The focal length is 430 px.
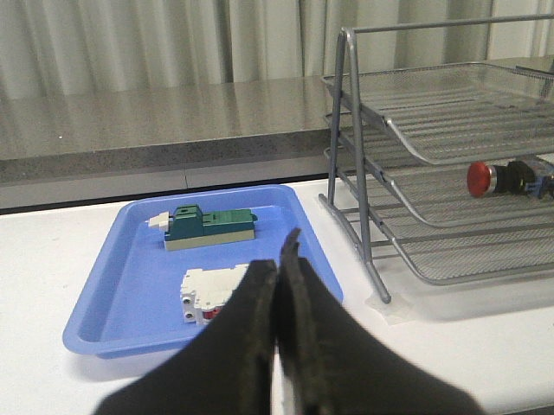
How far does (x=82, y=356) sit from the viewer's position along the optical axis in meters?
0.394

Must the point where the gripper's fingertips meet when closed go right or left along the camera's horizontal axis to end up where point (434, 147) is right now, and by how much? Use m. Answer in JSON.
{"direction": "right", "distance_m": 0.145}

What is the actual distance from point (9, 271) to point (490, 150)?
559mm

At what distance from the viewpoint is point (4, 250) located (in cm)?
58.1

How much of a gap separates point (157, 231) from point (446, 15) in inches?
41.12

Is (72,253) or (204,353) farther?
(72,253)

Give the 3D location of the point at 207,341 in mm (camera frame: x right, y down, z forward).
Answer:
(-11, 25, 70)

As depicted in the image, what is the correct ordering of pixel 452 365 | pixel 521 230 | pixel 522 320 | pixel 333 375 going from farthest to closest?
pixel 521 230 > pixel 522 320 > pixel 452 365 > pixel 333 375

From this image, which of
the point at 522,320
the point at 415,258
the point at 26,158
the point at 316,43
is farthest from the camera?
the point at 316,43

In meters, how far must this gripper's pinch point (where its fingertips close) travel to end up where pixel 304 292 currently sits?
0.026

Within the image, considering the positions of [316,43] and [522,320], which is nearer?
[522,320]

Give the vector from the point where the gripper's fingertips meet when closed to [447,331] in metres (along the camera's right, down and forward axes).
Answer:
(0.159, 0.099, 0.286)

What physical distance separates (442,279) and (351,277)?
11.3 centimetres

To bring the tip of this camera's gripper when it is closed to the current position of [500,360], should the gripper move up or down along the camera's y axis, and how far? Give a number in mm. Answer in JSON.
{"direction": "down", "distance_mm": 113}

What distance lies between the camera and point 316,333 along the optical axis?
77mm

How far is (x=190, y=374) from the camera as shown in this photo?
0.189ft

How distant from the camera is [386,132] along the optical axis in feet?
1.374

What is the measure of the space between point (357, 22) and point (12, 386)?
1.131 metres

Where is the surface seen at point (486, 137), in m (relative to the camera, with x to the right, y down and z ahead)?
(0.203, -0.051, 0.417)

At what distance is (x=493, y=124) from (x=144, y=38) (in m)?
0.918

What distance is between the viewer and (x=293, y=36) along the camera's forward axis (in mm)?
1134

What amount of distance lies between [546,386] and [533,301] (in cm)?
11.1

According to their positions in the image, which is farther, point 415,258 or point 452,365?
point 415,258

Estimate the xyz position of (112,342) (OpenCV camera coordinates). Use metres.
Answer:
(-0.141, 0.130, 0.367)

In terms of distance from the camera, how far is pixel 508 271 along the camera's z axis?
40.8 centimetres

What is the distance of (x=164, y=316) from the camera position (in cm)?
43.5

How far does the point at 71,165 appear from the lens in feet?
2.211
